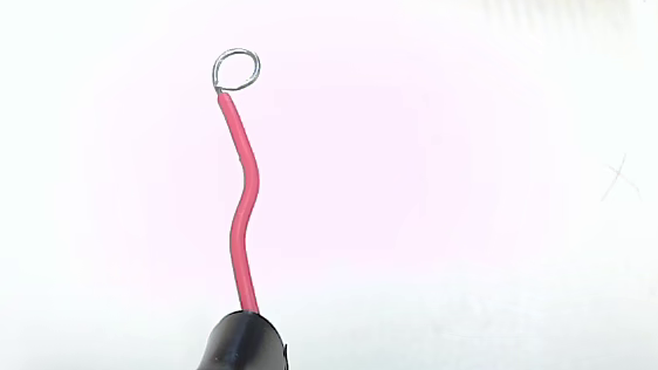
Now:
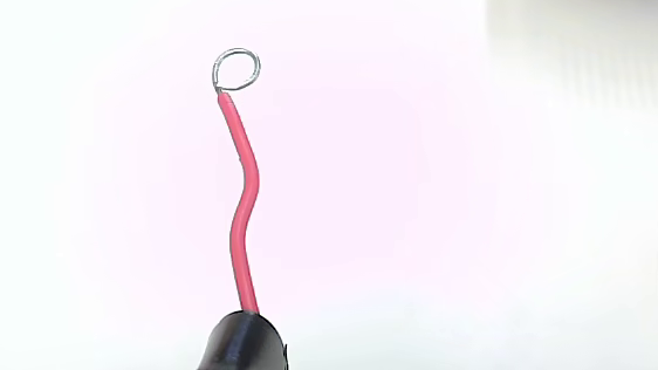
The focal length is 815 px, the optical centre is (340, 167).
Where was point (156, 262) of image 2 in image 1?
[70, 225]
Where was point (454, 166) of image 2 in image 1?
[380, 102]
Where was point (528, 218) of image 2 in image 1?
[463, 152]
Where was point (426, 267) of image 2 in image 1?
[353, 211]
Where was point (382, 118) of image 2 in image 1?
[300, 58]
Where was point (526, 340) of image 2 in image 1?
[468, 284]
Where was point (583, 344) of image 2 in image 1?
[533, 287]
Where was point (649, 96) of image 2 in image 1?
[590, 19]
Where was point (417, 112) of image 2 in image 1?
[337, 49]
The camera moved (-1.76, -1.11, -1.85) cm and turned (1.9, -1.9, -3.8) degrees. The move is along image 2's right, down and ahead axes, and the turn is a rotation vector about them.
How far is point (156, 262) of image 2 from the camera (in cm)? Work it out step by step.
Same point in image 1: (70, 225)
Lens distortion: too large to triangulate
Depth ≈ 27.0 cm
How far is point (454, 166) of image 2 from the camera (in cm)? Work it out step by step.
Same point in image 1: (380, 102)
Lens distortion: small
Without the rotation = (380, 102) rotated by (-1.9, 1.9, 3.8) degrees = (410, 133)
Shift in x = 410 − 454 = -44 px
Pixels from centre = 410 − 340 = 70 px
Depth = (focal length × move right − pixels from centre × move ahead) / shift = (815 × (-1.76) − 70 × (-1.85)) / (-44) = (-1434.4 − (-129.5)) / (-44) = -1304.9 / (-44) = 29.7 cm
